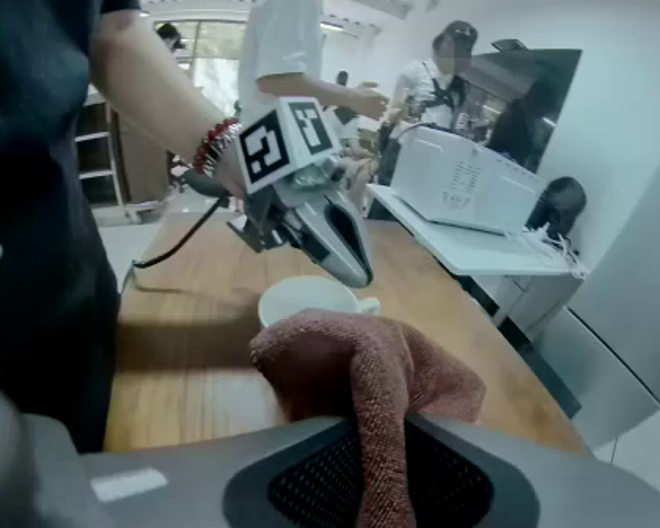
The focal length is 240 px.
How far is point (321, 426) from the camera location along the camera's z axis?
0.084 meters

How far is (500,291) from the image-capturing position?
4.242 feet

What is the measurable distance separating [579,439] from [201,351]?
53.9 centimetres

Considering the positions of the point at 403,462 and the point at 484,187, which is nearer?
the point at 403,462

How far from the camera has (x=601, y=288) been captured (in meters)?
0.462

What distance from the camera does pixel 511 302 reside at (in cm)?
120.8

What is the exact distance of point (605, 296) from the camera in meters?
0.444

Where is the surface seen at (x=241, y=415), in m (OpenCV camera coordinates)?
(-0.095, 0.147, 0.209)

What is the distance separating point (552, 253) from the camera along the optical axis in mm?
718

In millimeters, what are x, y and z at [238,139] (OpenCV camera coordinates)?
(-94, -124, 228)

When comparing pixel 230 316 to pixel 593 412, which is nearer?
pixel 230 316

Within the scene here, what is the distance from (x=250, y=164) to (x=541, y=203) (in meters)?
1.259

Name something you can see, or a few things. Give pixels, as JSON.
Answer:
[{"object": "cloth", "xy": [360, 370]}, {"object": "mug", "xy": [305, 302]}]

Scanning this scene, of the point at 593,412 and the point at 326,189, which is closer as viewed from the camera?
the point at 326,189

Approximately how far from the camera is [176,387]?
22.5 cm

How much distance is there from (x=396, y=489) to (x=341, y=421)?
4.0cm

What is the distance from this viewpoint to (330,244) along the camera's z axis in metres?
0.236

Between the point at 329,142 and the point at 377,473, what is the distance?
0.278m
